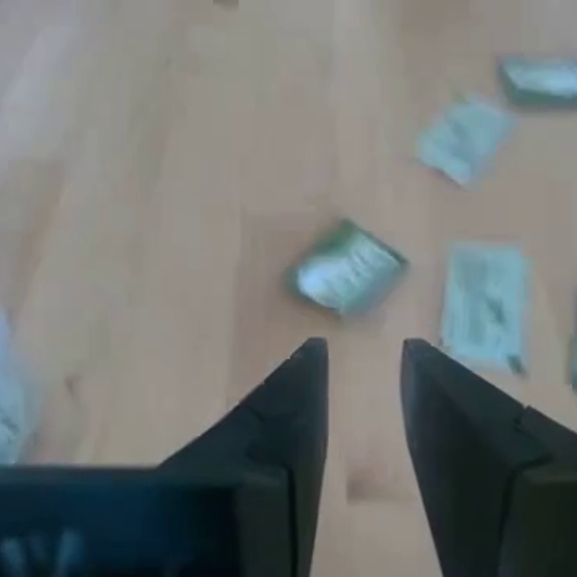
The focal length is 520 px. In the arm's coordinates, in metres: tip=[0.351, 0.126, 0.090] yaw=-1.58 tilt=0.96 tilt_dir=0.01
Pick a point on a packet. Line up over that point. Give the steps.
Packet: pixel (348, 263)
Going straight down, the gripper lands at: (347, 490)
Offset right in the image ≈ 0.003 m
Offset up in the image ≈ 0.097 m
Image right, in the arm's axes = (cos(yaw), sin(yaw)) = (cos(-1.58), sin(-1.58)) = (-0.009, -1.000)
Image up, in the arm's axes = (-sin(yaw), cos(yaw)) = (1.000, -0.009)
Move = offset right × image right + offset up × image up = 0.003 × (-0.009, -1.000) + 0.097 × (1.000, -0.009) = (0.097, -0.004) m
New position = tip + move = (0.351, 0.126) + (0.097, -0.004) = (0.448, 0.122) m
Length of the move = √(0.097² + (-0.004)²) = 0.097 m
Lined up before moving (within 0.02 m)? 0.097 ≥ 0.02, so no
